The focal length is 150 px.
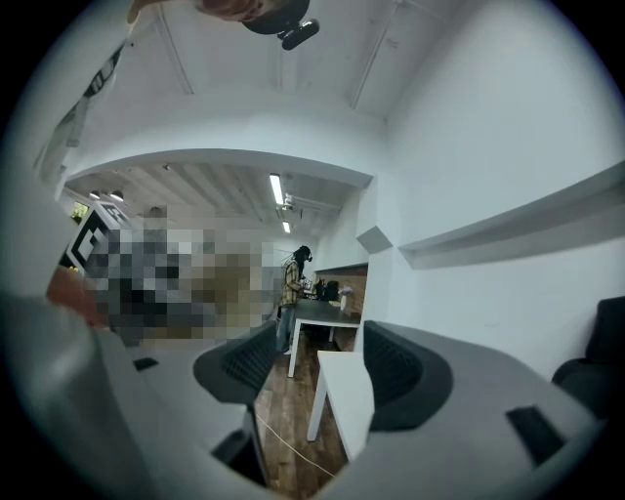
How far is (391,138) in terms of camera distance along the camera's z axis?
4.039 ft

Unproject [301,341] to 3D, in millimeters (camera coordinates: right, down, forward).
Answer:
(-289, 1649, 2374)

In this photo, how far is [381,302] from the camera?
40.47 inches

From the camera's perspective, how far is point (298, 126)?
46.89 inches

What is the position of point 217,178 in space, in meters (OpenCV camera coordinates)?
(-2.700, -1.923, 3.285)

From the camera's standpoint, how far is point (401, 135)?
3.393ft

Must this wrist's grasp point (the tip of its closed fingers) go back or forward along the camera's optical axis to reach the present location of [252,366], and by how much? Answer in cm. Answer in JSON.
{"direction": "back", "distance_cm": 4.4}

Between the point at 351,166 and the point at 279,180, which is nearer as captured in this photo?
the point at 351,166

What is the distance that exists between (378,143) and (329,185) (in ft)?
5.667

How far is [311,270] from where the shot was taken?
6102mm

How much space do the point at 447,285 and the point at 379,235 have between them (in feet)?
1.901

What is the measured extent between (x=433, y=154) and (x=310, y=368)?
2.434 m

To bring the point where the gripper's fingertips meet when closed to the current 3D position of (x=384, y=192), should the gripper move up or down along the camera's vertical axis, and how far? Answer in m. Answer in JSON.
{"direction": "up", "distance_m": 0.512}

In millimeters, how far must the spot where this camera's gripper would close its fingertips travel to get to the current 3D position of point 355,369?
749

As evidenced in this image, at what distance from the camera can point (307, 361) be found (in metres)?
1.721

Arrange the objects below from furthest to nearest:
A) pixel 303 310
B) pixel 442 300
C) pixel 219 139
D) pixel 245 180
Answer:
pixel 245 180, pixel 303 310, pixel 219 139, pixel 442 300

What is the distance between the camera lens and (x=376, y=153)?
1261mm

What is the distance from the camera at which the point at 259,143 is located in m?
1.108

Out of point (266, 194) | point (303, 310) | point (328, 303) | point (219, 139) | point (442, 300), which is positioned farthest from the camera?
point (266, 194)

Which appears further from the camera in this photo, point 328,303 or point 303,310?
point 328,303

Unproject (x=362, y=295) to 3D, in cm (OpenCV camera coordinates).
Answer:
(58.6, 59.5, 180.5)

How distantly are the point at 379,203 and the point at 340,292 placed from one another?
4.815ft

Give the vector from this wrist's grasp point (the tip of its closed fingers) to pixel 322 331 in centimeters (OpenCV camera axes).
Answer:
(11.7, 163.6, 267.8)

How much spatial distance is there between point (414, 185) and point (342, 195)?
2.480 meters

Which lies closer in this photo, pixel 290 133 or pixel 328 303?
pixel 290 133

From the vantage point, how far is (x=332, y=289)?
9.822ft

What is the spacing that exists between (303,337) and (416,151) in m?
3.145
